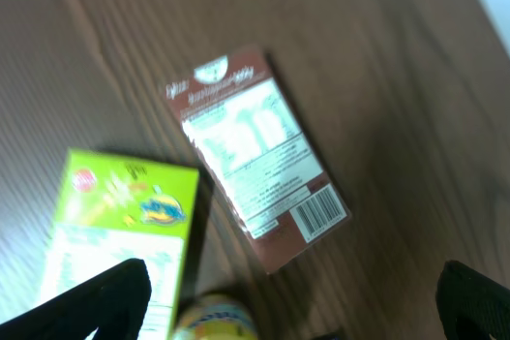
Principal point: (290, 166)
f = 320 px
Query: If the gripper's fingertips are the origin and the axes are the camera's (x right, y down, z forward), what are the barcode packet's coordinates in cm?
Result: (-4.3, -7.5, 12.6)
